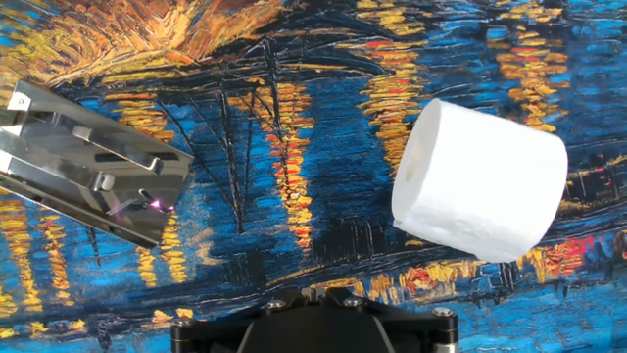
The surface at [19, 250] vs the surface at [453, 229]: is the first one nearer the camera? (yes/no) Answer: no
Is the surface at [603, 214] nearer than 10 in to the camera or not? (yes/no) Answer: no
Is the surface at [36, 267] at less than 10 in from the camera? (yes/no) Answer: no
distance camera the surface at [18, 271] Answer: 17.8 in
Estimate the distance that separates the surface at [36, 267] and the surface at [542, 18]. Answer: 22.4 in
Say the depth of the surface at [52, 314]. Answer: 17.9 in
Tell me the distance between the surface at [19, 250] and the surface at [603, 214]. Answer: 23.5 in
